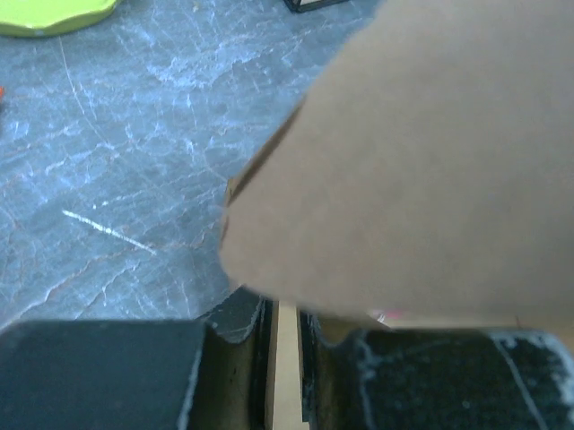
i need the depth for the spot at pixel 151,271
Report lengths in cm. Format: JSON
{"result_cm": 24.3}

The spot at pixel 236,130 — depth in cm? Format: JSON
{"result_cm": 29.6}

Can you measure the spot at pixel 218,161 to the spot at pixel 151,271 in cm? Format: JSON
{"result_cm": 9.9}

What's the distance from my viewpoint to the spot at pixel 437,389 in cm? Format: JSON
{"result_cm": 3.1}

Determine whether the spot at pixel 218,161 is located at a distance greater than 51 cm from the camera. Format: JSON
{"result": false}

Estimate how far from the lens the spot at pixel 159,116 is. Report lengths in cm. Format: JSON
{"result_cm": 27.9}

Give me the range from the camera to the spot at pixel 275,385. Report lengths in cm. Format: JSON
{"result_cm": 24.2}

